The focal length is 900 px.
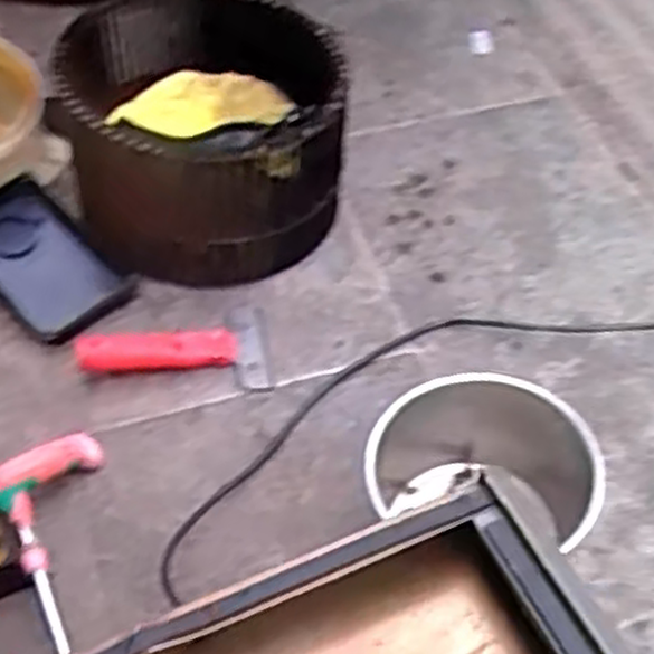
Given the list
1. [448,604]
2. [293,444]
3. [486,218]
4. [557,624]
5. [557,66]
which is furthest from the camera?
[557,66]

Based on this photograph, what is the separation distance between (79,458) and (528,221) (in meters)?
0.48

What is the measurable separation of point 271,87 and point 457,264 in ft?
0.79

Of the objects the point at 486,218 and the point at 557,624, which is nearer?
the point at 557,624

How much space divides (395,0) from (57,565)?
2.531 feet

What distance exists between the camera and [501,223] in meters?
0.89

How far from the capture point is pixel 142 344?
76.2cm

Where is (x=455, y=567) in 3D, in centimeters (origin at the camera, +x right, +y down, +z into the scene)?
(5.8, 10.9, 39.5)

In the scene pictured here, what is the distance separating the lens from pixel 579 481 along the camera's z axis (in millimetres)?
663

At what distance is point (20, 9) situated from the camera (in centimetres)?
111.1

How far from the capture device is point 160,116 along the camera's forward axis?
0.86 m

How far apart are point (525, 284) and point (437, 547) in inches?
18.74

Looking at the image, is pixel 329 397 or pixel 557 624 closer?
pixel 557 624

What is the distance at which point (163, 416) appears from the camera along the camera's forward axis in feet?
2.46

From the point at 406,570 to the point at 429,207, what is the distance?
556 millimetres

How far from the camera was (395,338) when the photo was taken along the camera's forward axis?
0.80 meters

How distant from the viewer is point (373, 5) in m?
1.08

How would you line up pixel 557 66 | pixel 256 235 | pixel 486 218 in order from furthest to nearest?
pixel 557 66
pixel 486 218
pixel 256 235

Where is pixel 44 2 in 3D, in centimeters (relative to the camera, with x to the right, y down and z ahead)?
(-32.1, -36.8, 111.0)

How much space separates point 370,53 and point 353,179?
0.18 metres

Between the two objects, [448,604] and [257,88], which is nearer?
[448,604]

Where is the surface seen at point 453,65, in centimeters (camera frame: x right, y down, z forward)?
(14.5, -29.4, 104.5)

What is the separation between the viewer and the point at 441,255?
85.9 centimetres
